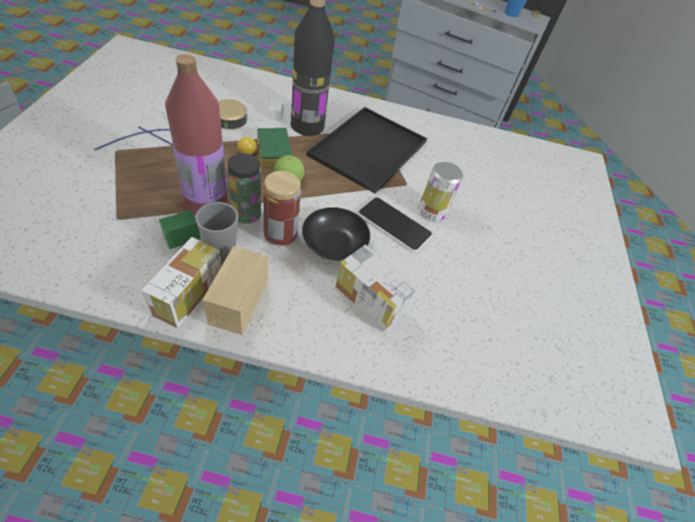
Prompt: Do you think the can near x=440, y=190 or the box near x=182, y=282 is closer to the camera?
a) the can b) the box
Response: b) the box

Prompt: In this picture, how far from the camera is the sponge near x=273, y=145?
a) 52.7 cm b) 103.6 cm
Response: b) 103.6 cm

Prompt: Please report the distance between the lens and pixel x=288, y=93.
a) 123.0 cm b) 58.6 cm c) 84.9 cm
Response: a) 123.0 cm

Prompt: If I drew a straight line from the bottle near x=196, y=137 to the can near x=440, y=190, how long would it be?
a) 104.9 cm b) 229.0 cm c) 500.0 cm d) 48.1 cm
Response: d) 48.1 cm

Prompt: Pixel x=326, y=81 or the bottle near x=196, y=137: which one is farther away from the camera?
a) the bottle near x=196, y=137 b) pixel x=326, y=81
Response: b) pixel x=326, y=81

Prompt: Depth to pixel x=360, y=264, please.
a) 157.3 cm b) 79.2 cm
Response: b) 79.2 cm

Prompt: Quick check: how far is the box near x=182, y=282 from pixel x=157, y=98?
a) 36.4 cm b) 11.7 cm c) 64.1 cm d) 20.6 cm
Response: c) 64.1 cm

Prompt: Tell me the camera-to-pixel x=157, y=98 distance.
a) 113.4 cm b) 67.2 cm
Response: a) 113.4 cm

